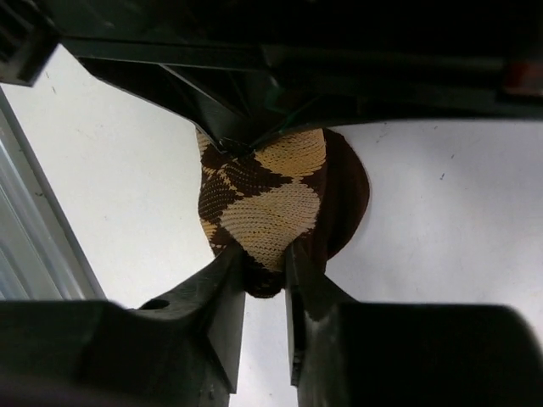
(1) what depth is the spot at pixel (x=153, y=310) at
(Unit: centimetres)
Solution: 6.8 centimetres
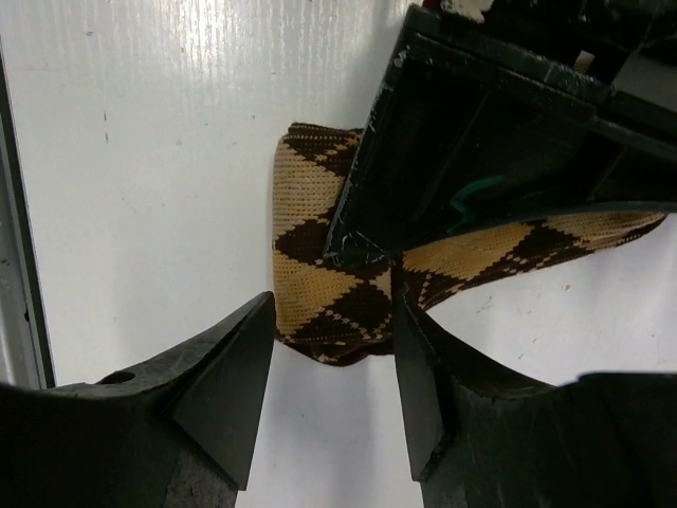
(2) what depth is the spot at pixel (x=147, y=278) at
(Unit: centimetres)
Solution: 17.6 centimetres
